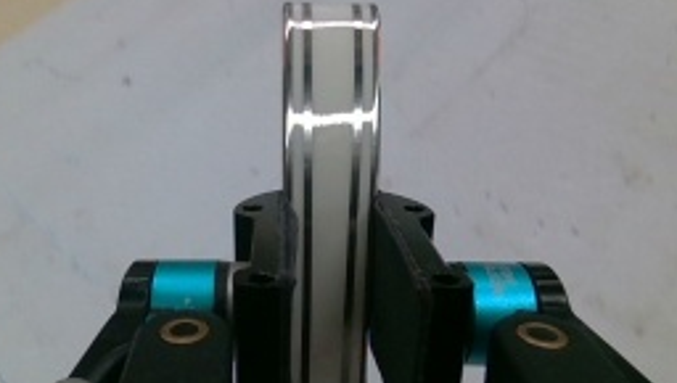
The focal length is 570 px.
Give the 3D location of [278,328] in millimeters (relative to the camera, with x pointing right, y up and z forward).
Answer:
(-9, -20, 82)

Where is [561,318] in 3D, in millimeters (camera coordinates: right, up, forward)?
(31, -18, 83)

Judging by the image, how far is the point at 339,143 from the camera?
3.64 inches

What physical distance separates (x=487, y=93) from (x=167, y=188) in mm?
168

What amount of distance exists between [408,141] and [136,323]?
8.71 inches

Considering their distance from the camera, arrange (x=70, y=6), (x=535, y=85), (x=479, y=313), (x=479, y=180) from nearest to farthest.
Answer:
1. (x=479, y=313)
2. (x=479, y=180)
3. (x=535, y=85)
4. (x=70, y=6)

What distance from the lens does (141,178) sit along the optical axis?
0.27 metres

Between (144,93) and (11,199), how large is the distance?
0.293 ft

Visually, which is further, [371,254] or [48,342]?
[48,342]

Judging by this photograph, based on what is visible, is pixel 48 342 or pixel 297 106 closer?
pixel 297 106

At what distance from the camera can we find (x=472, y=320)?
0.08m

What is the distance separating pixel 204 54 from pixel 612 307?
23.9cm

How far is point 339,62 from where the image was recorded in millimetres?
91

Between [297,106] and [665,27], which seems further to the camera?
[665,27]

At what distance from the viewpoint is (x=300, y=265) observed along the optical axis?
93mm

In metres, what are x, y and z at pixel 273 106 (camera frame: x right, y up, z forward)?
(-0.035, 0.044, 0.301)

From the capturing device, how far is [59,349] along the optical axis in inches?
8.76

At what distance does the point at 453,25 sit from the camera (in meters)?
0.34

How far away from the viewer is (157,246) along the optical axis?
251 mm

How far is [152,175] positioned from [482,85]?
0.17 meters

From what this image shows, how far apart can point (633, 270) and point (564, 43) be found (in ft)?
0.45

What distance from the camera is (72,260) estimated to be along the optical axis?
24.7 cm

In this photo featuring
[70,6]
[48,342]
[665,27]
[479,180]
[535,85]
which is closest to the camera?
[48,342]
